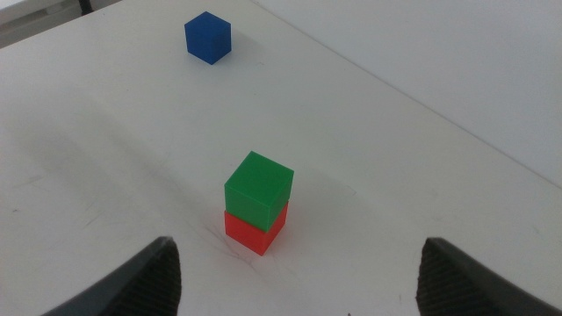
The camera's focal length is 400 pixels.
The TCP must translate sideways to align with the green cube at (258, 184), by 0.03 m to the left.
Depth-wise, along the approach, the green cube at (258, 184) lies in front of the fingers by 0.25 m.
